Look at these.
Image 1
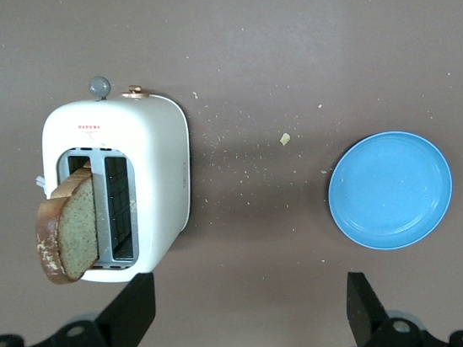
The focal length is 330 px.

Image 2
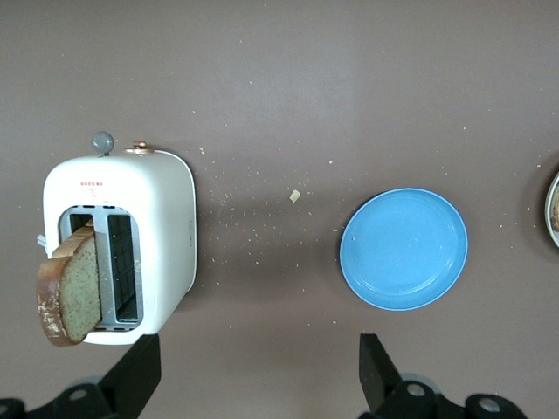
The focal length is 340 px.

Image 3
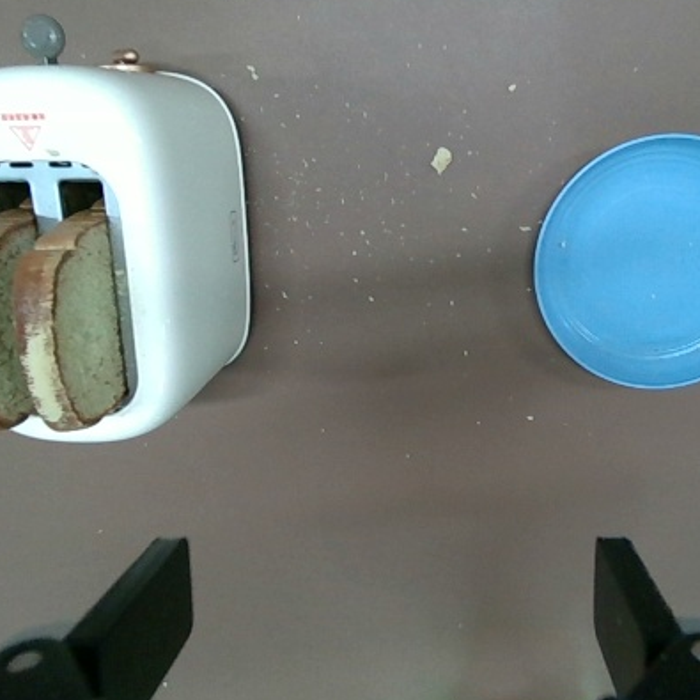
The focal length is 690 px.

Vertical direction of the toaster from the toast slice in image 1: up
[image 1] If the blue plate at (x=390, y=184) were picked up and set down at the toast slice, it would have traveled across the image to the left.
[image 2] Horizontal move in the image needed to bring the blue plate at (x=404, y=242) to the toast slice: left.
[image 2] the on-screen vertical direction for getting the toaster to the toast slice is down
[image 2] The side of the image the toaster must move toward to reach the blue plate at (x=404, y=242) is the right.
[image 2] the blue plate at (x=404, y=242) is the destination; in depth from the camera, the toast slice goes farther
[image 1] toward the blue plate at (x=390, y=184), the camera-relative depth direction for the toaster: farther
